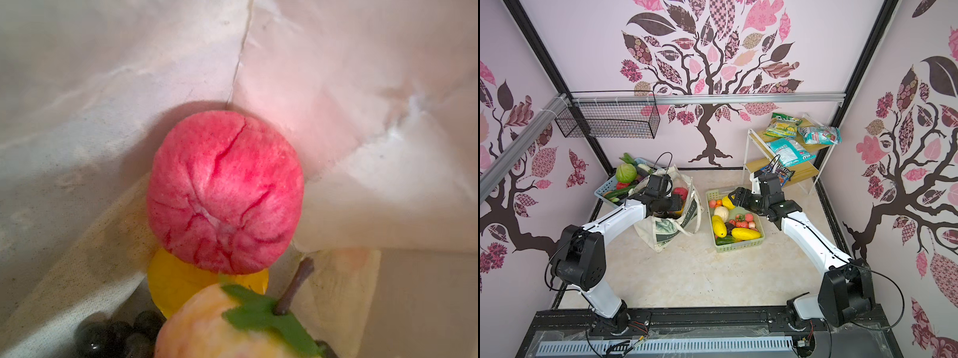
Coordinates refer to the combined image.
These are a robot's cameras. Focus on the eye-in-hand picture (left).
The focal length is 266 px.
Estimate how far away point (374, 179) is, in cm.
10.5
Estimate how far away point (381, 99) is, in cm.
7.6
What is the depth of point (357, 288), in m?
0.15
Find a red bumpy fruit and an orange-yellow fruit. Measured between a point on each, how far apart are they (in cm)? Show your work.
Red bumpy fruit: at (224, 189), depth ≈ 9.0 cm
Orange-yellow fruit: at (170, 287), depth ≈ 14.5 cm
Offset in the image plane ≈ 5.5 cm
Depth offset = 14.5 - 9.0 = 5.5 cm
Total distance = sqrt(offset in the image plane^2 + depth offset^2) = sqrt(5.5^2 + 5.5^2) = 7.8 cm
